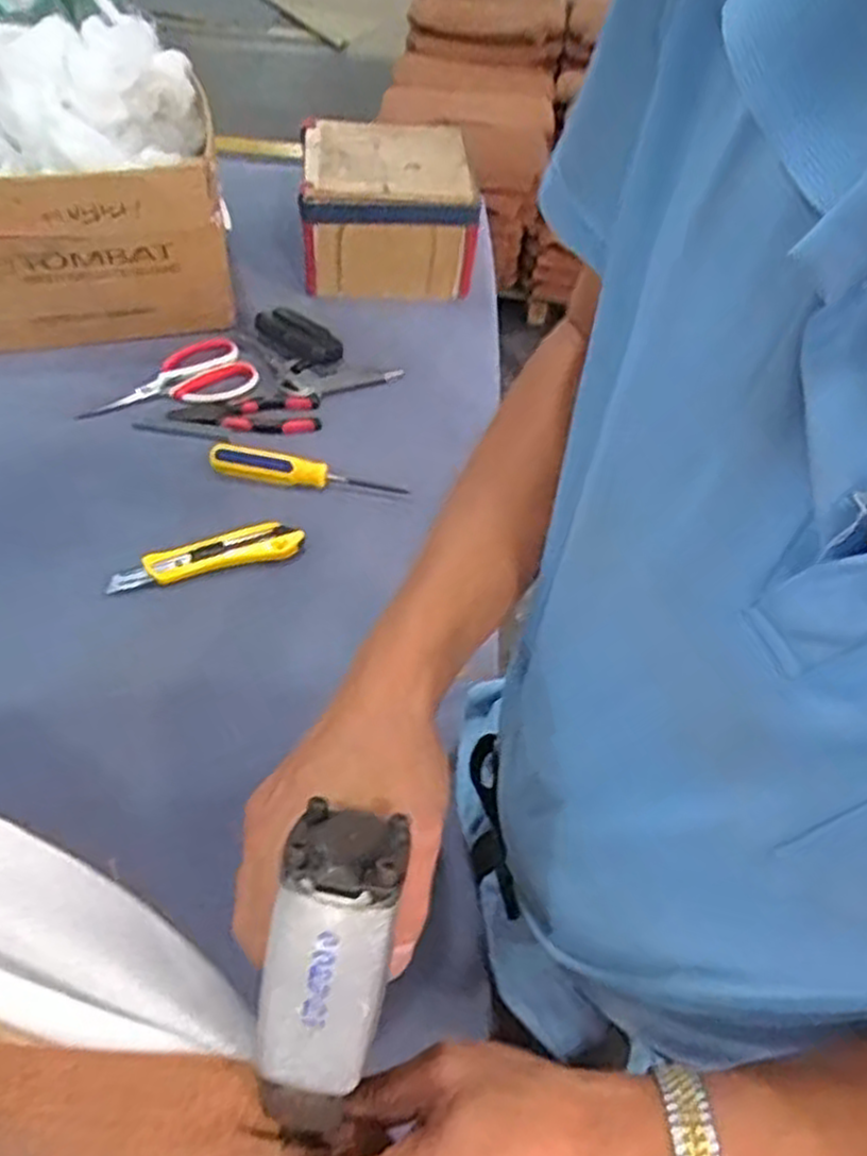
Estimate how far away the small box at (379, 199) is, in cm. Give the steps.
Edges: (298, 209), (481, 209)
Actual size parallel to the image plane ~ 23.0 cm
Apparent size = 481 - 298 = 183 px
Focal length ~ 820 px
Distance = focal length * actual size / apparent size = 820 * 23.0 / 183 = 103.1 cm
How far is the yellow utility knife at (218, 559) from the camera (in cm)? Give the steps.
Edges: (113, 575), (305, 535)
Actual size parallel to the image plane ~ 17.4 cm
Apparent size = sqrt((305 - 113)**2 + (575 - 535)**2) = 196 px
Distance = focal length * actual size / apparent size = 820 * 17.4 / 196 = 72.8 cm
